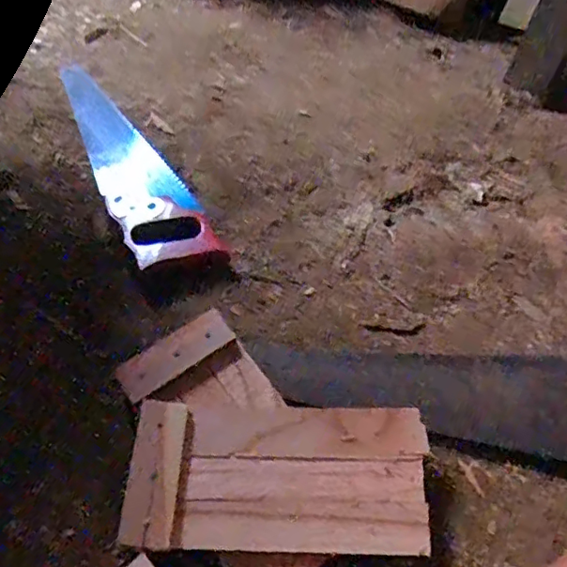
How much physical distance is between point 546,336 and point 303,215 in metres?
0.258

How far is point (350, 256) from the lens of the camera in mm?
558

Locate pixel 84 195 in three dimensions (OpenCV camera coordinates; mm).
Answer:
(-215, -95, 602)

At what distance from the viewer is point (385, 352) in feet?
1.589

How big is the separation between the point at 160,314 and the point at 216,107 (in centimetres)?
34.1

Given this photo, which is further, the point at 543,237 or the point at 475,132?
the point at 475,132

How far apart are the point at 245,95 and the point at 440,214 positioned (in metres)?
0.315

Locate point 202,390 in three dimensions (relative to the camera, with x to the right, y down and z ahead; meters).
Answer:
(-0.064, 0.084, 0.440)

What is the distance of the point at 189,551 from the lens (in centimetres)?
37.6

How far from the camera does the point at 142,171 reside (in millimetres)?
615

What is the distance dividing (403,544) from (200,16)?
0.802 m

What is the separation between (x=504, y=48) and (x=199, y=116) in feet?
1.277

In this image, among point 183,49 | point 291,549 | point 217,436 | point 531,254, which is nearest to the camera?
point 291,549

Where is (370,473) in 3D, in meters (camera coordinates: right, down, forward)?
(0.062, 0.136, 0.400)

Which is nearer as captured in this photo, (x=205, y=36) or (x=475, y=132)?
(x=475, y=132)

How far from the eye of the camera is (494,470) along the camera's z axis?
421 millimetres

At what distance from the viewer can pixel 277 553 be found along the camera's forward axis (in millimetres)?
376

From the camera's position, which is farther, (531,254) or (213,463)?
(531,254)

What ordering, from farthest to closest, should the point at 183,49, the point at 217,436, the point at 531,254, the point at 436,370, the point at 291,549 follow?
the point at 183,49, the point at 531,254, the point at 436,370, the point at 217,436, the point at 291,549

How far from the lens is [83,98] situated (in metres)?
0.728

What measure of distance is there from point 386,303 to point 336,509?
198mm

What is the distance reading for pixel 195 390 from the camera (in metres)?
0.439

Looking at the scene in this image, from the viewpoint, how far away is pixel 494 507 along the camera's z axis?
406 mm
